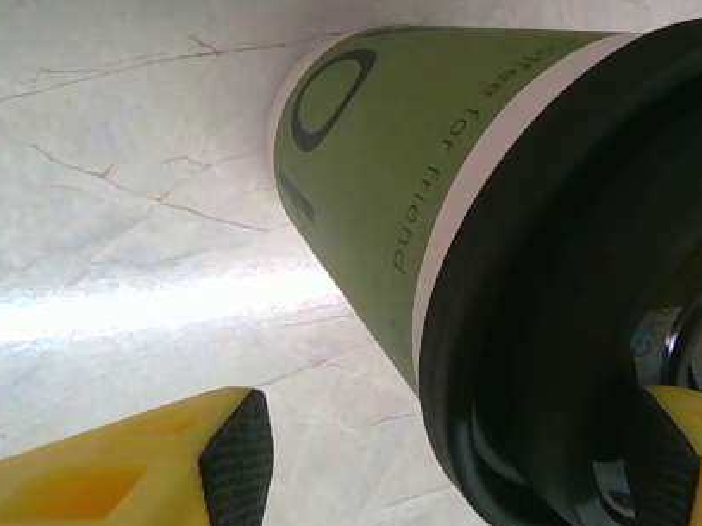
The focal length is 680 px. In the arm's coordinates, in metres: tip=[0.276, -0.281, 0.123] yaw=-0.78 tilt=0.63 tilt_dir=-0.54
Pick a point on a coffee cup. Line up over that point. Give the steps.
Coffee cup: pixel (401, 166)
Going straight down, the gripper lands at: (446, 422)
Gap right in the image: about 0.009 m, after correcting for the viewing angle (in raw pixels, the point is left of the landing spot)
Gap up in the image: about 0.029 m
Image right, in the arm's axes = (cos(yaw), sin(yaw)) = (cos(-0.78), sin(-0.78)) = (0.711, -0.703)
Image up, in the arm's axes = (-sin(yaw), cos(yaw)) = (0.703, 0.711)
Move = gap right * image right + gap up * image up = 0.009 * (0.711, -0.703) + 0.029 * (0.703, 0.711) = (0.027, 0.014) m
Goal = tip + move = (0.276, -0.281) + (0.027, 0.014) = (0.303, -0.267) m
Distance to move = sqrt(0.027^2 + 0.014^2) = 0.030 m
Lined up before moving (within 0.02 m)? 0.030 >= 0.02, so no
